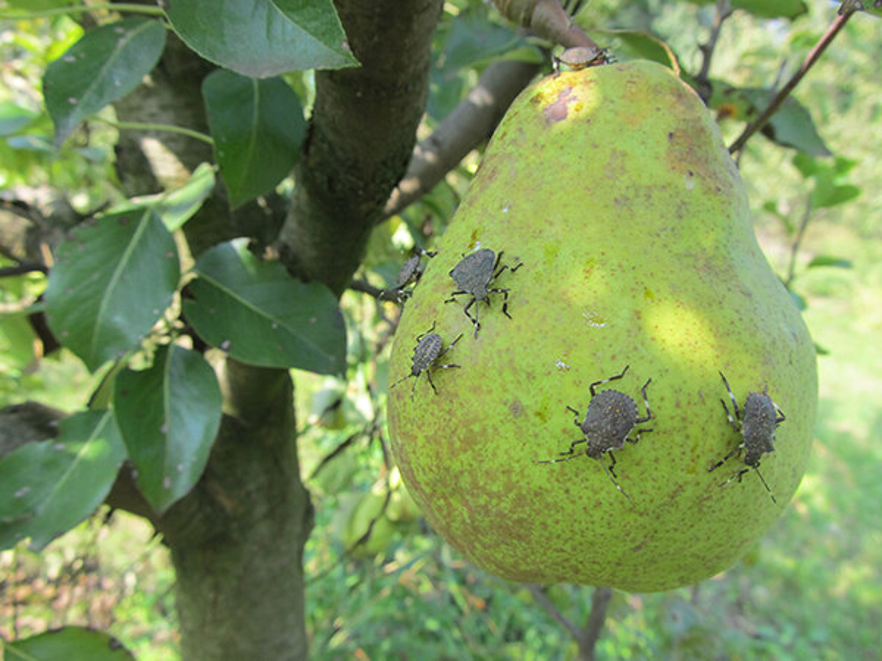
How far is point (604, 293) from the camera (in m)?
0.120
